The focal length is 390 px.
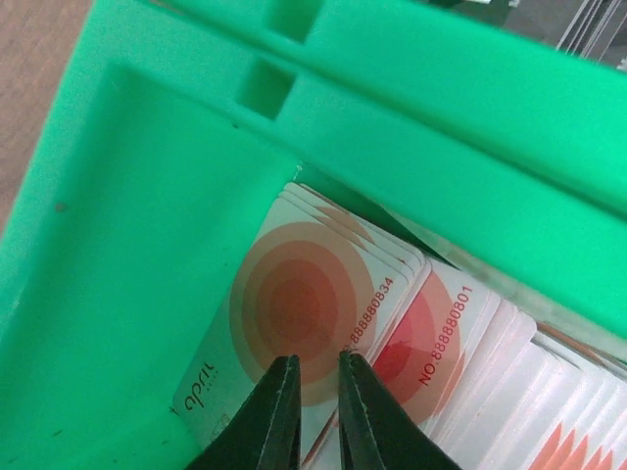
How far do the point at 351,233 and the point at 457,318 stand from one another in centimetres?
3.5

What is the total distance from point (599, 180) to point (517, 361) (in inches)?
2.67

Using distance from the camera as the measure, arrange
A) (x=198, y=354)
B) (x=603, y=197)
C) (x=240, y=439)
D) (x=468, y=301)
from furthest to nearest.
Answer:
(x=198, y=354), (x=468, y=301), (x=240, y=439), (x=603, y=197)

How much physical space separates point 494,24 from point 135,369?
12.7 centimetres

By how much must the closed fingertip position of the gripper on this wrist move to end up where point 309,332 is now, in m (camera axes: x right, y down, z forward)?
(-0.003, -0.008, 0.013)

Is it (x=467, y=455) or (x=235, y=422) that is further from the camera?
(x=467, y=455)

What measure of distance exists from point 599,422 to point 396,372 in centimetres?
4.5

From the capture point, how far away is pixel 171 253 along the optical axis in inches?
3.53

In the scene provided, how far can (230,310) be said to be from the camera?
0.120 metres

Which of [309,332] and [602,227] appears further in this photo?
[309,332]

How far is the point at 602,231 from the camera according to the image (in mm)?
37

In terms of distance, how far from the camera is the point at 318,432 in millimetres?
104

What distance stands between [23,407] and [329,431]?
70 mm

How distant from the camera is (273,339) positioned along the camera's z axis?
11.3 cm

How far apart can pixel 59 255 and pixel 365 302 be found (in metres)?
0.069

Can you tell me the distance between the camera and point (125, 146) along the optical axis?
0.215ft

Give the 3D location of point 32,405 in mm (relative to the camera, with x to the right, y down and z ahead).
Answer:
(-58, 34, 78)

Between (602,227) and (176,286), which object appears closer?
(602,227)

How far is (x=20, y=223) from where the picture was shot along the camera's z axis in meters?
0.061

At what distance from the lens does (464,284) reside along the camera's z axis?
0.306ft

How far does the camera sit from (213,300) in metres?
0.117

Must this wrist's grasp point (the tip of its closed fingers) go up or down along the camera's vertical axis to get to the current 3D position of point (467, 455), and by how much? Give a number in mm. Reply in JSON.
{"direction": "down", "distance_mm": 19}

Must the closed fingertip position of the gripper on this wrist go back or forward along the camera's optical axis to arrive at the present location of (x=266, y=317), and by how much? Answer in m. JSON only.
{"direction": "forward", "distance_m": 0.019}

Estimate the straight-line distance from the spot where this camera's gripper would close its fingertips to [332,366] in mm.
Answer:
10

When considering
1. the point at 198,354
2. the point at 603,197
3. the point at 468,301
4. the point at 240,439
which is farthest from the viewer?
the point at 198,354

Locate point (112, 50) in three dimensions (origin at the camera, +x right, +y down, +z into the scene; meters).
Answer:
(-0.030, -0.028, 0.056)

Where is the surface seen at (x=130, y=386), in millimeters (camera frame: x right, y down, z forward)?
(-50, 40, 103)
